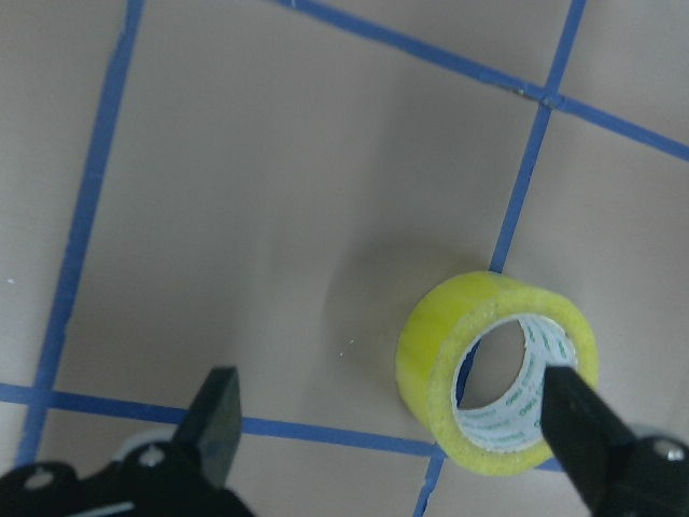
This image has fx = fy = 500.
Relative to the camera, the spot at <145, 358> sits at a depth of 0.273 m.
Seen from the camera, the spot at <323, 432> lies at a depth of 0.308 m.
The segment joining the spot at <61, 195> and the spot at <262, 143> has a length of 0.103 m.
